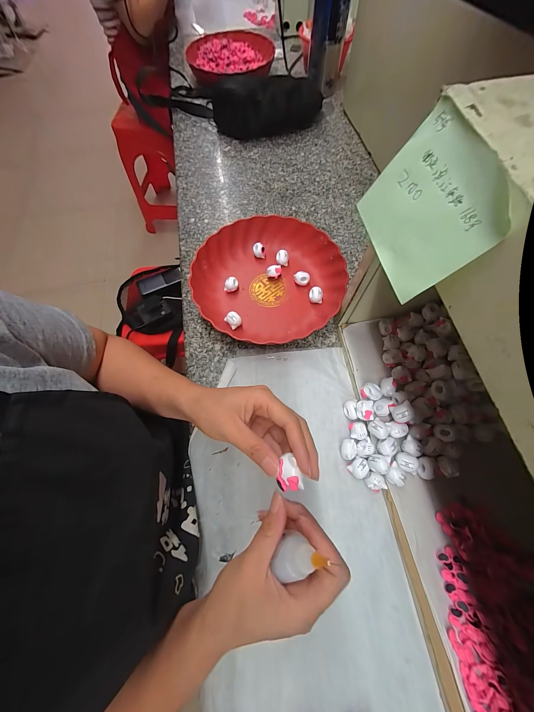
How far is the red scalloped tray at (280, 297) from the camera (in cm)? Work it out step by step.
Edges: (188, 280), (348, 280)
Real size ≈ 26.5 cm
Size in pixels = 348 - 188 = 160 px
Focal length ≈ 250 px
Distance = focal length × real size / size in pixels = 250 × 26.5 / 160 = 41.4 cm
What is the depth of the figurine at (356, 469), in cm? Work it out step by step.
Edges: (352, 460), (366, 476)
Real size ≈ 2.6 cm
Size in pixels = √((366 - 352)² + (476 - 460)²) = 21 px
Distance = focal length × real size / size in pixels = 250 × 2.6 / 21 = 31.0 cm
